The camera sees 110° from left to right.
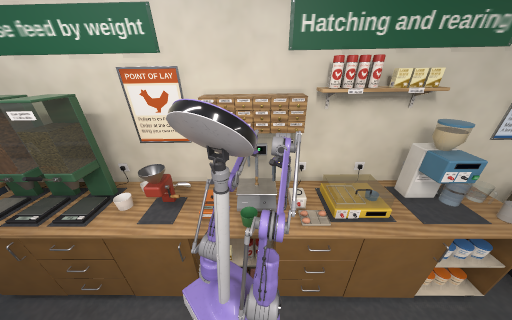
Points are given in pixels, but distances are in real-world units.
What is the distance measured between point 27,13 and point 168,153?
122.4cm

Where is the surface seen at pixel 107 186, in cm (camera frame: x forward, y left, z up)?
(152.4, 125.4, -22.4)

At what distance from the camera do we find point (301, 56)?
1272mm

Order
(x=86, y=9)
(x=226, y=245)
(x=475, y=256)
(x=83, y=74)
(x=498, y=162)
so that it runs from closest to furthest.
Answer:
1. (x=226, y=245)
2. (x=86, y=9)
3. (x=83, y=74)
4. (x=475, y=256)
5. (x=498, y=162)

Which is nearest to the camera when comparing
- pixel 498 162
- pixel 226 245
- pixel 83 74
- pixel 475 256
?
pixel 226 245

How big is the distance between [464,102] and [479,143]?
455 mm

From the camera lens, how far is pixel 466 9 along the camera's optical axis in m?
1.14

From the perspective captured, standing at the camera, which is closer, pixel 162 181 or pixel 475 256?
pixel 162 181

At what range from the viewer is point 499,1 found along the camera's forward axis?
3.673 ft

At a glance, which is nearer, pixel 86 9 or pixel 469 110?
pixel 86 9

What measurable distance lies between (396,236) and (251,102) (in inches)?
51.18

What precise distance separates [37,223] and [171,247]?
0.98 meters

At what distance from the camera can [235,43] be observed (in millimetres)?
1242

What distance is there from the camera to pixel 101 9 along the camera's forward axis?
3.815ft

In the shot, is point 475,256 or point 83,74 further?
point 475,256

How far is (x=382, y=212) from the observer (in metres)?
1.26

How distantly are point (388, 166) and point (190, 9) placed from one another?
2.00 m

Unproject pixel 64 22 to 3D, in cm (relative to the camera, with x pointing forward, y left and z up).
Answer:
(119.6, 126.9, 91.1)

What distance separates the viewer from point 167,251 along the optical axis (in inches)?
51.09

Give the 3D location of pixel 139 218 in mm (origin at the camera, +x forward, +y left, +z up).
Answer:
(1330, 858, -431)

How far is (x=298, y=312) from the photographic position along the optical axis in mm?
1533

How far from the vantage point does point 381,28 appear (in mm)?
1189

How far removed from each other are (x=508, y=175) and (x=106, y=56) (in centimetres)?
356.4
